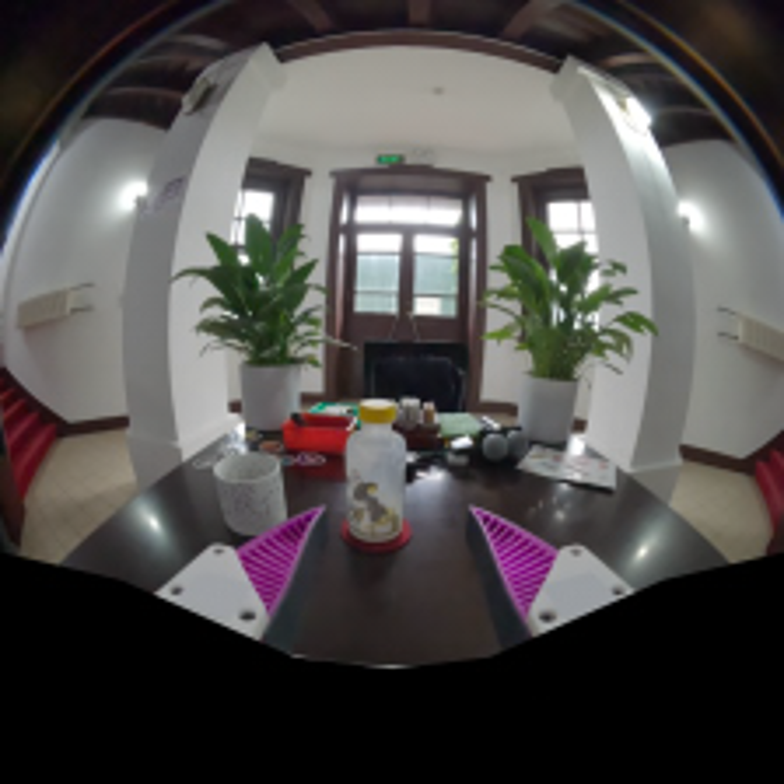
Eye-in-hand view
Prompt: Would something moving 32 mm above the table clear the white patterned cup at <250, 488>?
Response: no

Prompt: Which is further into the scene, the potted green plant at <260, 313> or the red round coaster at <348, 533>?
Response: The potted green plant, I'd say.

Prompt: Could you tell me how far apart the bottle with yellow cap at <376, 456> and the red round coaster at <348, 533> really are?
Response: Roughly 118 mm.

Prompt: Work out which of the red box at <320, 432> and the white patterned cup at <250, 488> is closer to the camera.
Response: The white patterned cup is closest.

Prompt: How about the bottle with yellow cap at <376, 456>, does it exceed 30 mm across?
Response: yes

